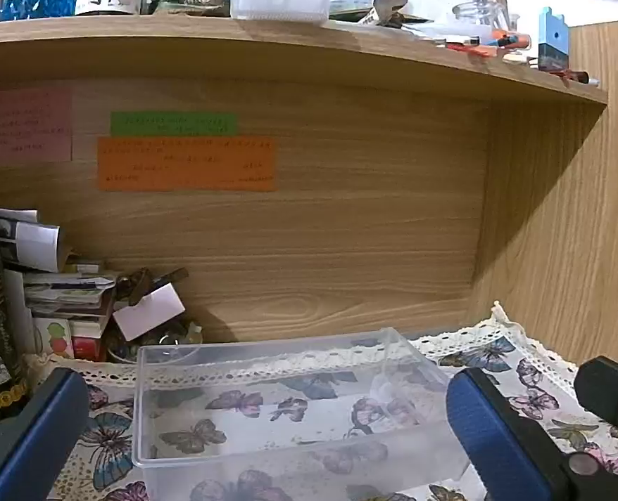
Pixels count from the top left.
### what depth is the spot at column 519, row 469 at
It's about 7 cm away.

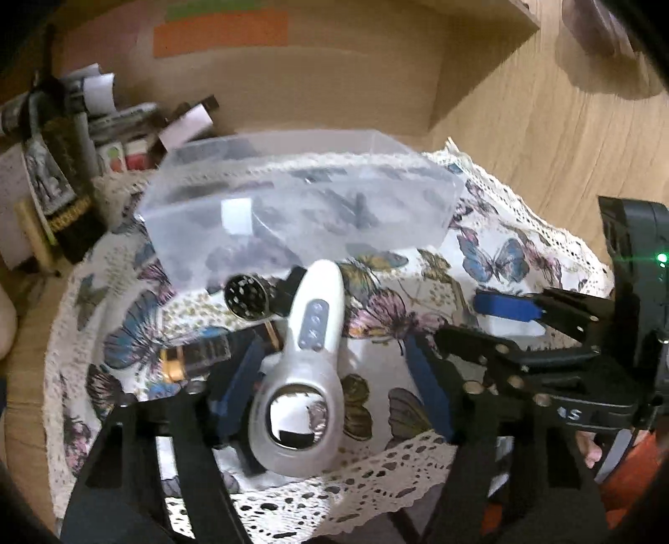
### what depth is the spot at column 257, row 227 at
It's about 16 cm away.

